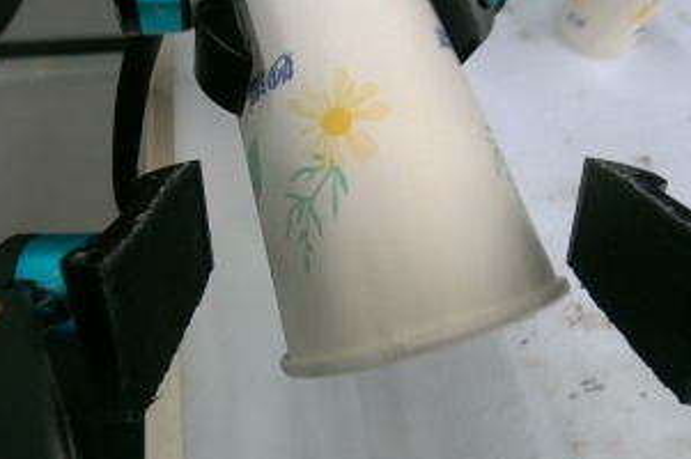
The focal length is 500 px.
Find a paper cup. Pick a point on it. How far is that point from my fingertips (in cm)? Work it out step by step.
Where the fingertips would meet: at (390, 255), depth ≈ 11.2 cm
Paper cup: at (409, 265), depth ≈ 9.4 cm
Ahead = object depth − fingertip depth = 9.4 − 11.2 = -1.8 cm
Right of the fingertips ≈ 0.2 cm
Down from the fingertips ≈ 0.1 cm
Total distance = √(ahead² + right² + down²) = √((-1.8)² + 0.2² + 0.1²) = 1.8 cm
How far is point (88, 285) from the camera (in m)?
0.068
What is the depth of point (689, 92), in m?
0.320
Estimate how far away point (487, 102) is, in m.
0.306
